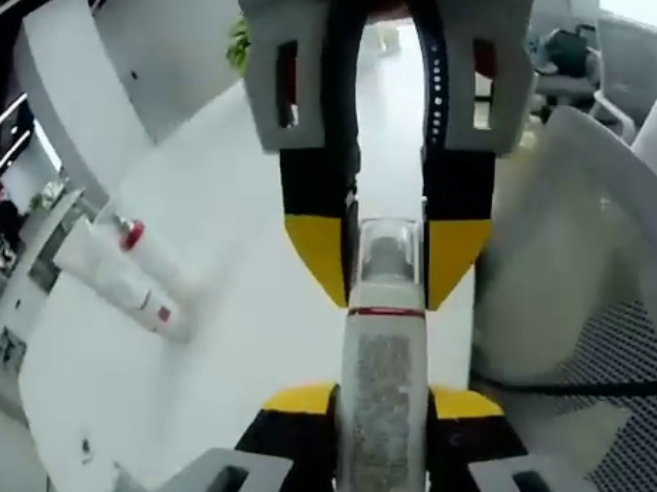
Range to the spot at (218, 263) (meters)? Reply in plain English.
In camera coordinates, the spot at (218, 263) has a depth of 0.403 m.
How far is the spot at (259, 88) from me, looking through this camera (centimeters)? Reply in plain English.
In camera coordinates, the spot at (259, 88) has a depth of 7.9 cm.
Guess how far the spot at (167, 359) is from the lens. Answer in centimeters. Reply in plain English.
From where the picture was taken, the spot at (167, 359) is about 32.3 cm away.
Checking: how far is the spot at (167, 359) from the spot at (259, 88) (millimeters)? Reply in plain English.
The spot at (167, 359) and the spot at (259, 88) sit about 359 mm from each other.
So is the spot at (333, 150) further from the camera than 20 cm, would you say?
no
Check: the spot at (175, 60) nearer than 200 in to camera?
yes
